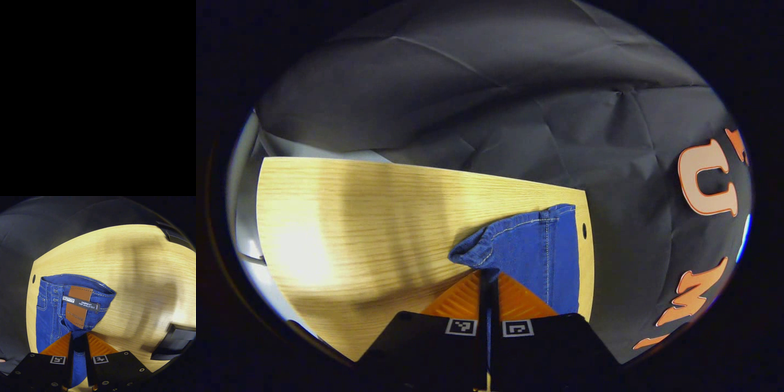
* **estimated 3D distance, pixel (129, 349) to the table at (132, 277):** 0.120 m
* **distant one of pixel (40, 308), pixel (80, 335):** Pixel (40, 308)
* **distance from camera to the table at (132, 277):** 0.118 m
